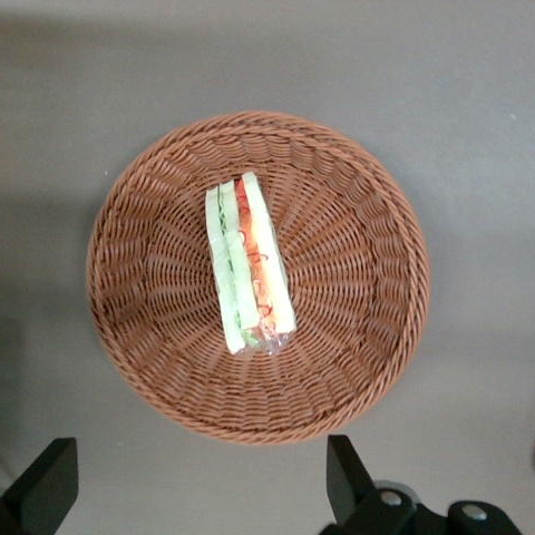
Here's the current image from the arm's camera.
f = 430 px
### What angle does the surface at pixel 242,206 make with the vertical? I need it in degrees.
45

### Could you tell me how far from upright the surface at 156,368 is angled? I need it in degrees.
35

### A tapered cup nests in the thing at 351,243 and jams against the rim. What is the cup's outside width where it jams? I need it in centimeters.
27.3

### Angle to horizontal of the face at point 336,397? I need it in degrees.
59

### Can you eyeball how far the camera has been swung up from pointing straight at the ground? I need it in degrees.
12

